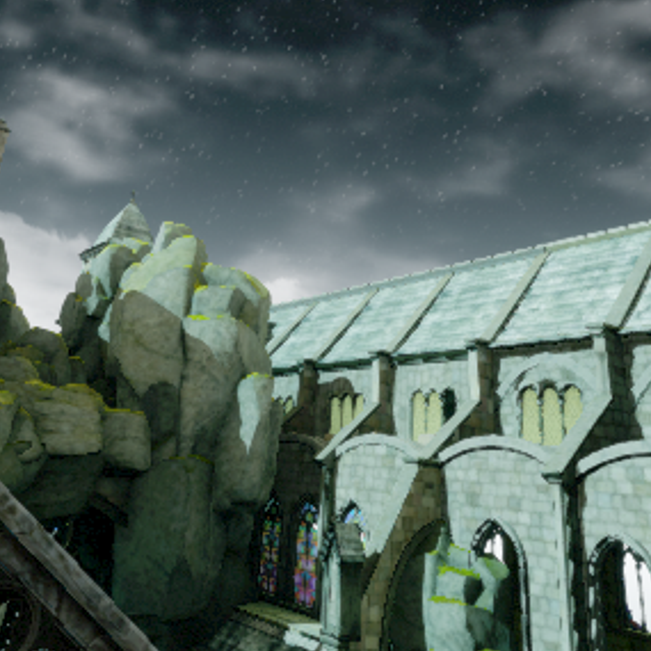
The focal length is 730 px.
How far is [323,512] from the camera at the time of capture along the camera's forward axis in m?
34.6

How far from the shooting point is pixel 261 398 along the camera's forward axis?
34343 millimetres

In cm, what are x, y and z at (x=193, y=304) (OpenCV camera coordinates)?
(-673, -122, 3642)

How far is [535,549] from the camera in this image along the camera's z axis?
27122 millimetres

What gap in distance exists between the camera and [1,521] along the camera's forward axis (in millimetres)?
3673

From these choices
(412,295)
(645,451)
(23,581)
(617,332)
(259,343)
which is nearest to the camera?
(23,581)

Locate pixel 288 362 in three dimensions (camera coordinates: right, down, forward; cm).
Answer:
(-245, 182, 4549)

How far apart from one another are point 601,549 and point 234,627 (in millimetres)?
16083

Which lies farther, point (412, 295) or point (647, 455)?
point (412, 295)

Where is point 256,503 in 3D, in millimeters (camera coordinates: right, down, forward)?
(-3324, 7597, 34957)

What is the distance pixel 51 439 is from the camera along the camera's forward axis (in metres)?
30.5

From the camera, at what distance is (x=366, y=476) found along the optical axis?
3354 centimetres

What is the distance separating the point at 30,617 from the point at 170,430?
31.6 m

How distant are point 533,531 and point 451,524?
3.55 m

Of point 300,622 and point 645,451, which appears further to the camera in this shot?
point 300,622

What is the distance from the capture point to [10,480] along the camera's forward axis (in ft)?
93.1

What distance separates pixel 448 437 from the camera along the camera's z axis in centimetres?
3120

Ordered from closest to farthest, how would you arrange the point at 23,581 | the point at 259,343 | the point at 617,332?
the point at 23,581
the point at 617,332
the point at 259,343

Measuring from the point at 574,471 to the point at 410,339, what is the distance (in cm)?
1385

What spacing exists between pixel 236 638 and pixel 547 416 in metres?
19.8

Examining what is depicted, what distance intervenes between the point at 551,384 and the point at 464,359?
172 inches

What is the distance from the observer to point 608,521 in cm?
2532

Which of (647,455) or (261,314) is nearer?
(647,455)
